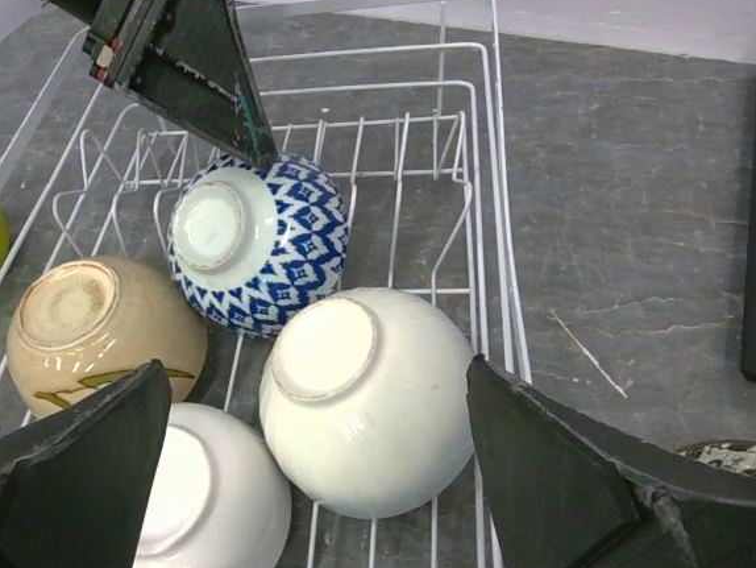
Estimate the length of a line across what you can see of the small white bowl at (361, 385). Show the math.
Real size ≈ 10.6 cm
Edges: (366, 289), (366, 517)
Apparent size = 517 − 289 = 228 px
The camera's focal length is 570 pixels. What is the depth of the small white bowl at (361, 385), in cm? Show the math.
Depth = focal length × real size / apparent size = 570 × 10.6 / 228 = 26.5 cm
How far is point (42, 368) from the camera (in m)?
0.298
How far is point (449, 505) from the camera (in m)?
0.305
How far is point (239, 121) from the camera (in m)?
0.275
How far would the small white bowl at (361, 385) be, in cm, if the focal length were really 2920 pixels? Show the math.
Depth = focal length × real size / apparent size = 2920 × 10.6 / 228 = 135.8 cm
